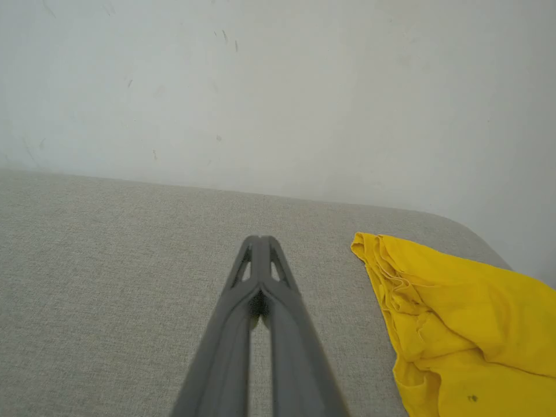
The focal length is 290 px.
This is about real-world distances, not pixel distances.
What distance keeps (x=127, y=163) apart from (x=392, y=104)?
50.4cm

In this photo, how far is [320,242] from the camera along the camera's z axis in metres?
0.346

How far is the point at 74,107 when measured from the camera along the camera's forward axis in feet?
1.617

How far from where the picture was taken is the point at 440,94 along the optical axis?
48.1 centimetres

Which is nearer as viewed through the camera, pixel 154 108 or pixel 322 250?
pixel 322 250

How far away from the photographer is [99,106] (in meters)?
0.492

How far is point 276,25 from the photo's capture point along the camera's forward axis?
42.5cm

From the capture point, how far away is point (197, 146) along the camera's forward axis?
53.4 centimetres

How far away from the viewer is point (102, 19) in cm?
41.7

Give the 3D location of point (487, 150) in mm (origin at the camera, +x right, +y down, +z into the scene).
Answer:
(380, -106, 532)

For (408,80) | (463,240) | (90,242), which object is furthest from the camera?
(408,80)

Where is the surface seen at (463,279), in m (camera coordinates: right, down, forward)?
(0.170, 0.065, 0.270)

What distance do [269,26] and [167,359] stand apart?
1.475 feet

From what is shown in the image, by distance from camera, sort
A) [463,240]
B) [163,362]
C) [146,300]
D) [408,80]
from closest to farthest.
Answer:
[163,362] → [146,300] → [463,240] → [408,80]

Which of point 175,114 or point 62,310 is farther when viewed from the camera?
point 175,114

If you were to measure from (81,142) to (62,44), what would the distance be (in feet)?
0.565

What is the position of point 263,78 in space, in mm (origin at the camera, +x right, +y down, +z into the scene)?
(-25, -214, 467)

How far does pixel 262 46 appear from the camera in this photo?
44.1cm

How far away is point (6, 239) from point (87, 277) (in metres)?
0.110

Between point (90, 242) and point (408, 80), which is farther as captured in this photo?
point (408, 80)

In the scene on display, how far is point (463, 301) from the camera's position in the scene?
24.6 cm

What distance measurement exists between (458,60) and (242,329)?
548mm

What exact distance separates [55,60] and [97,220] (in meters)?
0.342
